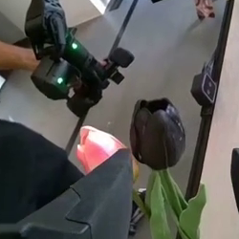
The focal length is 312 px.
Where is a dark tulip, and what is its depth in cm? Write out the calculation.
Location: (156, 133)
Opposite edges: (157, 99), (157, 169)
Apparent size = 169 − 99 = 70 px
Actual size ≈ 4.3 cm
Depth = focal length × actual size / apparent size = 312 × 4.3 / 70 = 19.2 cm
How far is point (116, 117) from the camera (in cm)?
217.0
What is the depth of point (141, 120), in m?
0.19
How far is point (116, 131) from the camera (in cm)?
207.6
